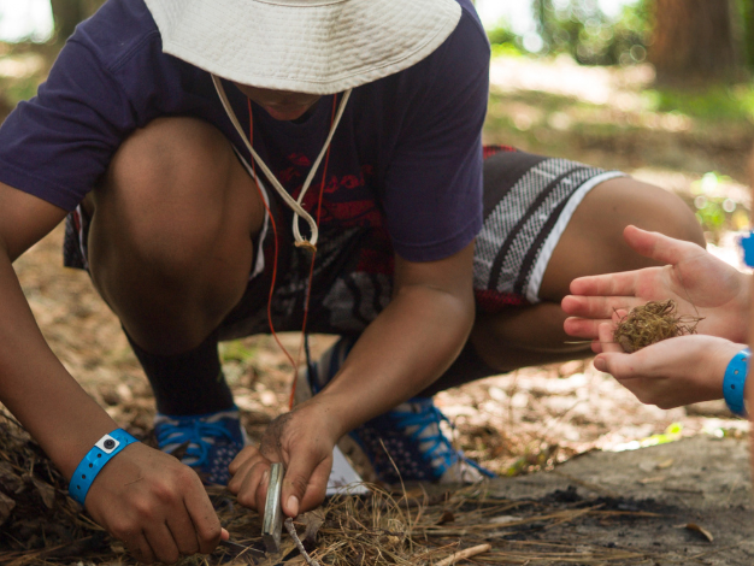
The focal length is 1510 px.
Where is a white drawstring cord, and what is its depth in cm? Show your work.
Pixel: (278, 181)
Endpoints: (216, 76), (319, 233)
Size in pixels = sqrt((319 - 216)**2 + (233 - 76)**2) = 188 px
True size ~ 19.0 cm
Depth = focal length * true size / size in pixels = 1510 * 19.0 / 188 = 152.6 cm
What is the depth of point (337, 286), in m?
1.737
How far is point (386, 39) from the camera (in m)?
1.387
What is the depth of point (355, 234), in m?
1.688
